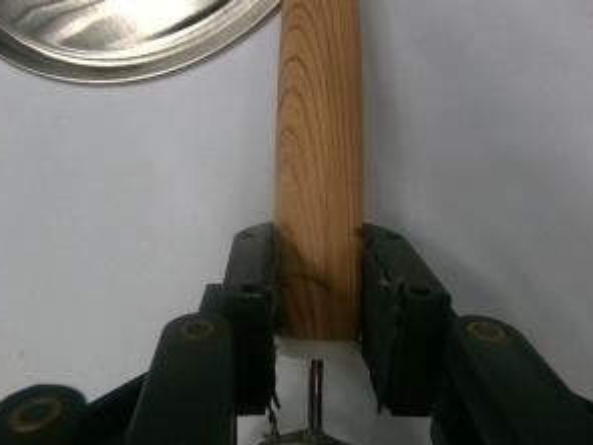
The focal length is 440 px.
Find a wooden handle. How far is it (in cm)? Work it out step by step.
Pixel: (318, 119)
Edge pixels: (276, 171), (360, 171)
Apparent span = 360 - 276 = 84 px
Physical span ~ 1.8 cm
Depth = focal length * physical span / apparent span = 440 * 1.8 / 84 = 9.4 cm
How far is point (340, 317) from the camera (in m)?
0.092
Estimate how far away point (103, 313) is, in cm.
13.1
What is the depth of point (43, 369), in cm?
13.3
